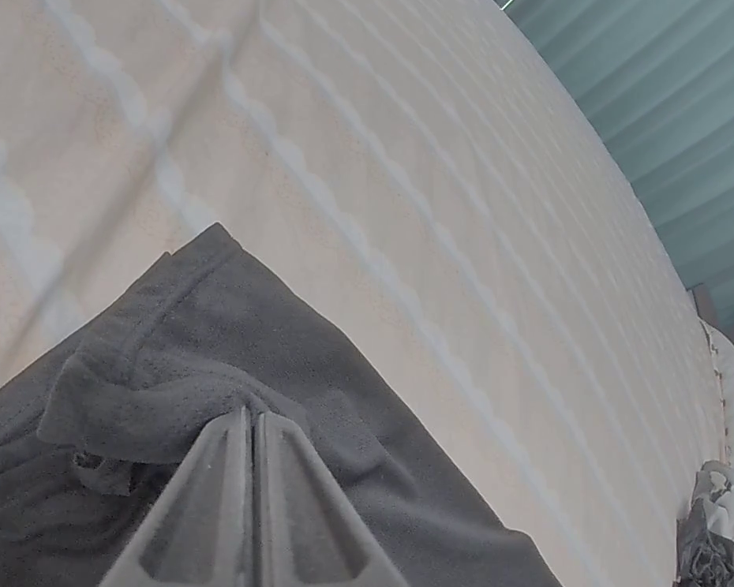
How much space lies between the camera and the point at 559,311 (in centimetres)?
41.1

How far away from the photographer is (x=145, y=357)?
119 millimetres

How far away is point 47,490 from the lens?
0.09m

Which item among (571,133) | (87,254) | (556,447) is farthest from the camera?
(571,133)

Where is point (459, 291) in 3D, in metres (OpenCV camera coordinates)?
(0.065, 0.000, 0.298)

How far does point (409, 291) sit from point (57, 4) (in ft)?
0.89

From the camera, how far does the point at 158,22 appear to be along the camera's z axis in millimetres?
189

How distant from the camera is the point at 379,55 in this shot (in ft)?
1.15

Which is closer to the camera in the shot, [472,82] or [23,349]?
[23,349]

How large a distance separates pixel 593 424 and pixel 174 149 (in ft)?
1.43

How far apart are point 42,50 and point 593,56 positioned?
1.60 m

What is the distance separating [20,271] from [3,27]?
135 mm

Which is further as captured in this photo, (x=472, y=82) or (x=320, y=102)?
(x=472, y=82)

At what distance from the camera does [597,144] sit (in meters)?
1.00

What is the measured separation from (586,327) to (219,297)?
430 mm

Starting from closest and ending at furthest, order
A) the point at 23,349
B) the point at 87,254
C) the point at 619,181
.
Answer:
the point at 23,349 → the point at 87,254 → the point at 619,181

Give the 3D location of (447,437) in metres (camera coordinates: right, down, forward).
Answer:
(0.049, 0.084, 0.245)

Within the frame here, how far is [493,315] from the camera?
12.60 inches

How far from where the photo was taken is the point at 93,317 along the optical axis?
5.07 inches

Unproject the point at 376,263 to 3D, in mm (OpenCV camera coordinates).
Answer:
(6, -18, 247)

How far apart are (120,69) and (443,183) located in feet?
0.85

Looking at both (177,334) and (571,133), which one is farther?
(571,133)

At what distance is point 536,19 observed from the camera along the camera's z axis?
1225 millimetres
